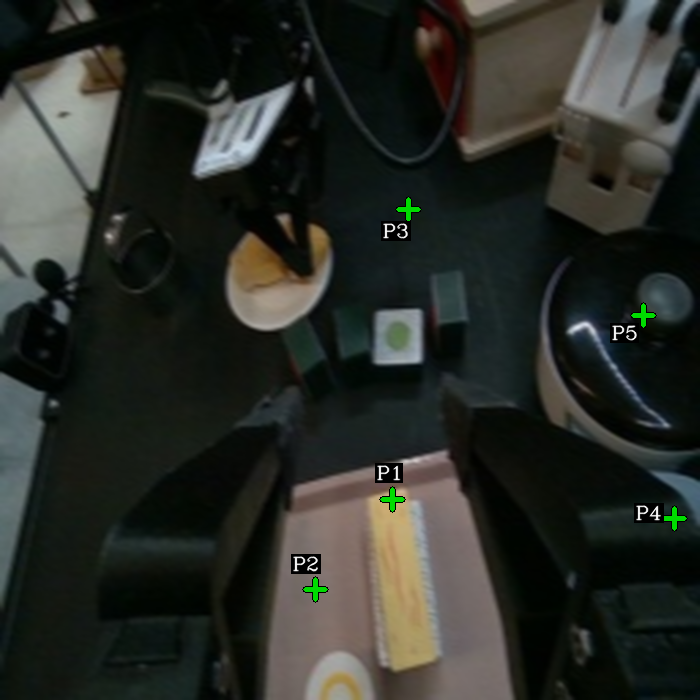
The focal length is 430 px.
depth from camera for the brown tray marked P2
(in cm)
Approximately 28.6 cm
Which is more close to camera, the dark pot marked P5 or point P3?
The dark pot marked P5
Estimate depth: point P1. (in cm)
Approximately 26.8 cm
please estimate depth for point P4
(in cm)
Approximately 7.2 cm
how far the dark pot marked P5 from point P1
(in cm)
Approximately 16.3 cm
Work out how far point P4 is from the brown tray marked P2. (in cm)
Approximately 24.9 cm
